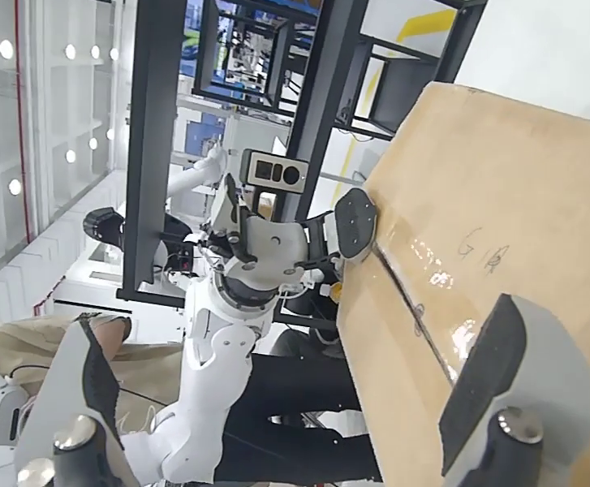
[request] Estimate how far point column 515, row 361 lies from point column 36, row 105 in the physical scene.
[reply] 5.404 meters
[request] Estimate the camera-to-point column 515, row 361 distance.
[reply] 0.076 meters
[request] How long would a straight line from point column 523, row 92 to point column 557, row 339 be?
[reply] 0.449 meters
